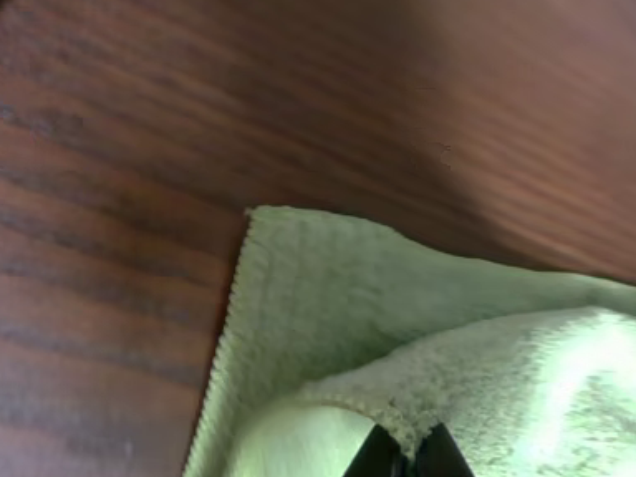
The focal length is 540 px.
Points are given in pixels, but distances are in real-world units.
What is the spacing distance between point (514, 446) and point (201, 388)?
9.7 centimetres

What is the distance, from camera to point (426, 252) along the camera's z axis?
0.570ft

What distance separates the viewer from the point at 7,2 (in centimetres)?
13.3

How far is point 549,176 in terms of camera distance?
200 millimetres

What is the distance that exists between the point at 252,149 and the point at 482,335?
0.290 feet

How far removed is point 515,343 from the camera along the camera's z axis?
0.529ft

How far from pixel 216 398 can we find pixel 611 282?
0.545 ft

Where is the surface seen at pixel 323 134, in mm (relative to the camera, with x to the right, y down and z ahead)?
(2, -31, 163)

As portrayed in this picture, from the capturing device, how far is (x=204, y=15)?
14.9 centimetres

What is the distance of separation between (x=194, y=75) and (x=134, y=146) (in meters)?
0.024

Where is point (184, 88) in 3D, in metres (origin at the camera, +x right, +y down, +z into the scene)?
(-0.034, -0.039, 0.148)

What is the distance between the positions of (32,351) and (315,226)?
0.251 feet

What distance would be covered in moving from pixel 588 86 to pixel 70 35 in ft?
0.595

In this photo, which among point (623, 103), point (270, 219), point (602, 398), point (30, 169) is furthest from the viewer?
point (623, 103)

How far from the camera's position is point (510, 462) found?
6.34 inches

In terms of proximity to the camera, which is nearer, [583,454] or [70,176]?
[70,176]

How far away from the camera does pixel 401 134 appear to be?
0.174 meters

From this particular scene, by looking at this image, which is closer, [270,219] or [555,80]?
[270,219]

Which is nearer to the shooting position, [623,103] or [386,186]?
[386,186]

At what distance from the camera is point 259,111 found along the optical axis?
0.510ft

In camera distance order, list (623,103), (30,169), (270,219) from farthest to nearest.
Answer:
(623,103)
(270,219)
(30,169)

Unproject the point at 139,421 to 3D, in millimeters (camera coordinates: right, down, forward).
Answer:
(-45, 48, 146)

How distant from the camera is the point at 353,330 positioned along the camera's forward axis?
0.532 feet
